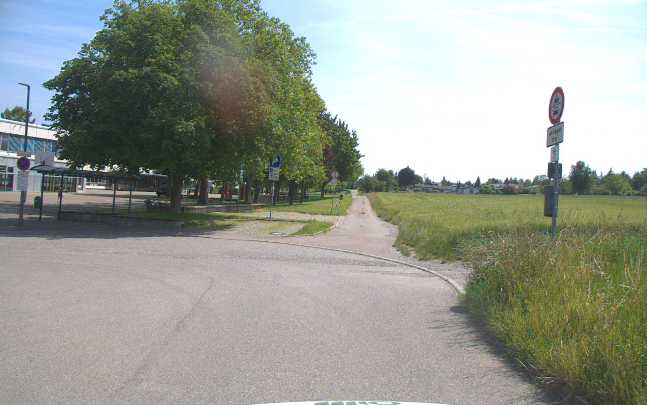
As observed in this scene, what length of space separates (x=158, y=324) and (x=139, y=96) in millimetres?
18850

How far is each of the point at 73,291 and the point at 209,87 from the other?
15.2m

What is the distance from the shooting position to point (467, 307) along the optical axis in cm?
799

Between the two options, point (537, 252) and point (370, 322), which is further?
point (537, 252)

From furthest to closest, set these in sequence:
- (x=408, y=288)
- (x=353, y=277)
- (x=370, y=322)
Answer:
(x=353, y=277), (x=408, y=288), (x=370, y=322)

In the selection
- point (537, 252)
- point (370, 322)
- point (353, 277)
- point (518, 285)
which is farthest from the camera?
point (353, 277)

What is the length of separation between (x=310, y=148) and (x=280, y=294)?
4148cm

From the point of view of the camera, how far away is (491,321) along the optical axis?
6.47m

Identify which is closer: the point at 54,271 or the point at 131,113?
the point at 54,271

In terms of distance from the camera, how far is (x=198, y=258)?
14.6 m

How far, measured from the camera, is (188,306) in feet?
26.1

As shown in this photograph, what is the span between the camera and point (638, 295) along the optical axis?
462 centimetres

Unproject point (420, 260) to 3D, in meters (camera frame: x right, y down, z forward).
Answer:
(2.47, 1.57, 14.62)

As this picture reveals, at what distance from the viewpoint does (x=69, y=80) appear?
25.1m

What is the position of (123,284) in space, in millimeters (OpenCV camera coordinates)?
(-3764, 1484, 9966)

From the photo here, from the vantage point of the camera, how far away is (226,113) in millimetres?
25180

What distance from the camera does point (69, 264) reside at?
1293cm

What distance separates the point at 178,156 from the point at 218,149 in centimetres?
190

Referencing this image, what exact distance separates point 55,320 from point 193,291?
2789mm

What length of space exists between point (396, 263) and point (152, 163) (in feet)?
47.3

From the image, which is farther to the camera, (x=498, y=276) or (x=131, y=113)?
(x=131, y=113)

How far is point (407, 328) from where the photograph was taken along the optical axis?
6.62m

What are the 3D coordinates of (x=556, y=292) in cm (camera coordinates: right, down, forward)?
(227, 89, 543)
